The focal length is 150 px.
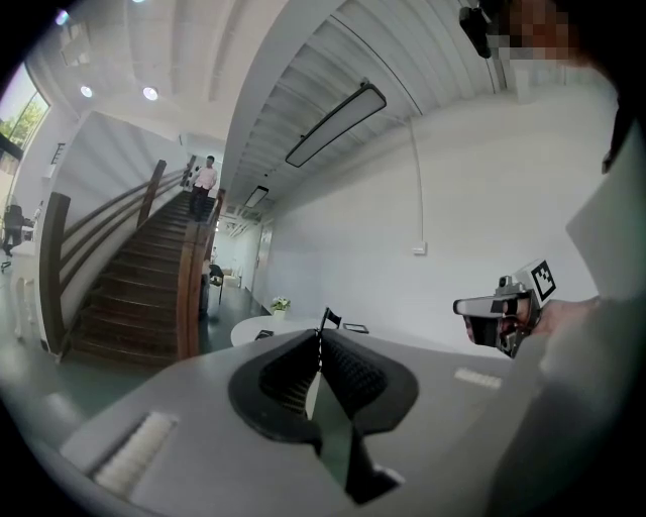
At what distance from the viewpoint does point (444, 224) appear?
0.84m

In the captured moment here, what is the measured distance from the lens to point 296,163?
1.58 meters

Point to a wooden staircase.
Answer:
(132,294)

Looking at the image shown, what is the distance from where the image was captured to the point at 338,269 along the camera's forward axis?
157.8cm

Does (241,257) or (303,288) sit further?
(241,257)

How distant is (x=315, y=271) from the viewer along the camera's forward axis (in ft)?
6.20

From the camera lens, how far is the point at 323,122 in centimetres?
100.3

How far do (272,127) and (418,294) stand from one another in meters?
2.21

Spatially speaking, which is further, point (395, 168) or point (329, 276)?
point (329, 276)

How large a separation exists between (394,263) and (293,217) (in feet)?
6.74

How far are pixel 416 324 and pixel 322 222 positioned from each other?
1.53m

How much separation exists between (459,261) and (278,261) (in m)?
2.74

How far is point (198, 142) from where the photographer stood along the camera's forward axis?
3772mm

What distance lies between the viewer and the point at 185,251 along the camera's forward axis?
85.6 centimetres

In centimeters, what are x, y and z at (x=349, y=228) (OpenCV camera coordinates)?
(31.3, -28.0, 154.7)

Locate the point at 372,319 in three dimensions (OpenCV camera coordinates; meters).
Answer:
(0.436, 0.524, 1.152)

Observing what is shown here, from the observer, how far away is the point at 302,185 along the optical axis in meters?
2.68

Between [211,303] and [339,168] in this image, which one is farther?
[211,303]
